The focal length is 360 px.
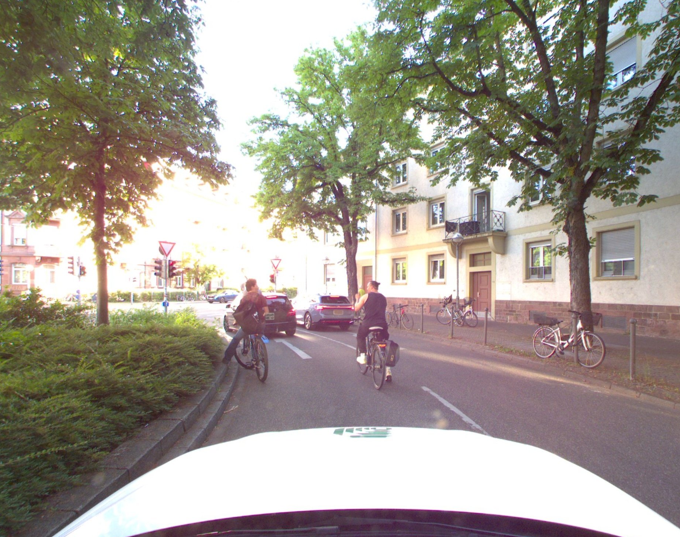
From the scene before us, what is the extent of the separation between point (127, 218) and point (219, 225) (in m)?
52.7

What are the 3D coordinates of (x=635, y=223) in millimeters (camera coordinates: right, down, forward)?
(9107, -1372, 10648)

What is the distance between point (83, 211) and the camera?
356 inches

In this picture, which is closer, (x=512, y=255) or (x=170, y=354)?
(x=170, y=354)

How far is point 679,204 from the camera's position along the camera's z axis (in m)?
9.54

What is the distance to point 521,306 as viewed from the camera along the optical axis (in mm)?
14615

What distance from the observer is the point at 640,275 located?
34.1 ft

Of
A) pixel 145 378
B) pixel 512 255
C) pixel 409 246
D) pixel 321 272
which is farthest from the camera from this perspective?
pixel 321 272

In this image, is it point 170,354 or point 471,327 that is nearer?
point 170,354

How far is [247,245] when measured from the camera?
65.0 metres

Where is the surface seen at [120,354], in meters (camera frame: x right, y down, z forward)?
(-2.84, 1.11, 4.73)

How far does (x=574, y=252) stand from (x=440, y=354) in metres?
4.22

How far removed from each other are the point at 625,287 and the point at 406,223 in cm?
1234

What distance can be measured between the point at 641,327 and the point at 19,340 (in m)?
14.6

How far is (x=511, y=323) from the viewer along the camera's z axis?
47.8 ft

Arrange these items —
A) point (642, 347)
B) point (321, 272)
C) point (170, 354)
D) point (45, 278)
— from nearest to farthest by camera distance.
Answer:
point (170, 354) → point (642, 347) → point (321, 272) → point (45, 278)

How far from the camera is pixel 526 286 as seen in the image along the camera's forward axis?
1452 cm

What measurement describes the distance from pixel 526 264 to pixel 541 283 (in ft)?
3.59

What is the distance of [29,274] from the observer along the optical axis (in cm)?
3606

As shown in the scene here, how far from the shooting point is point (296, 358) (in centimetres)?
819

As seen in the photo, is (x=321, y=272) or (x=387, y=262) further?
(x=321, y=272)

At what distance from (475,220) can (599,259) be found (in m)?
6.57

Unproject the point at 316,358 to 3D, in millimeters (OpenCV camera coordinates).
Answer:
(-518, 2066, 8192)
